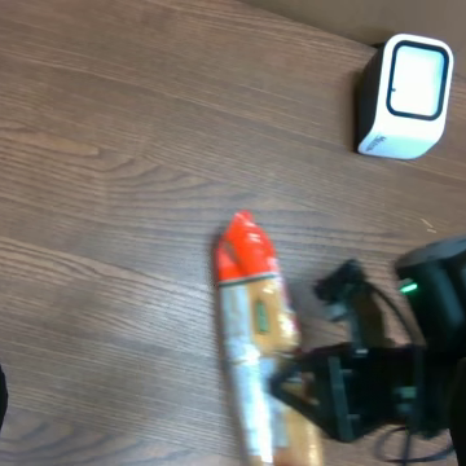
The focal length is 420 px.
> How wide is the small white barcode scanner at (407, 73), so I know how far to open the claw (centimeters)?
10.2 centimeters or so.
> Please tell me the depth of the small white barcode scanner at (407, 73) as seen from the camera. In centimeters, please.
47.4 centimeters, roughly.
